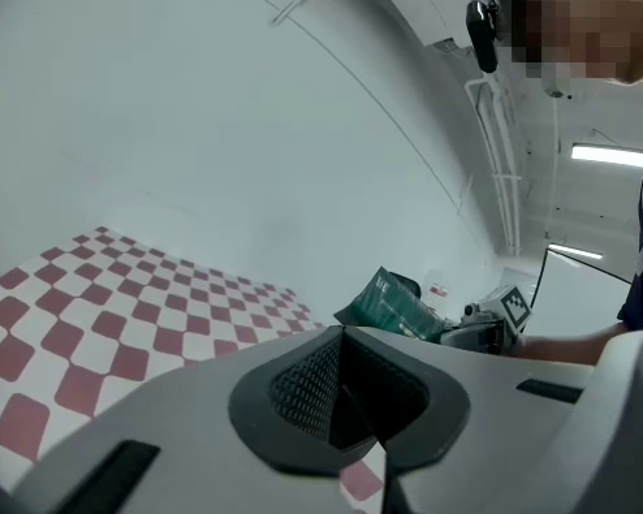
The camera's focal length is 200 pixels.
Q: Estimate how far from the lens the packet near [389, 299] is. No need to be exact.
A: Maybe 23 cm.
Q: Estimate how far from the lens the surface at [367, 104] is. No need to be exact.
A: Maybe 102 cm.
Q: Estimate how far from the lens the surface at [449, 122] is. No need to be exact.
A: Maybe 152 cm.
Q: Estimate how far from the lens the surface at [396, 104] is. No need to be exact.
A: Maybe 113 cm.
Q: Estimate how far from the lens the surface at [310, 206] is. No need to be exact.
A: Maybe 106 cm.
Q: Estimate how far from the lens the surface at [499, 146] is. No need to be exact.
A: Maybe 141 cm.
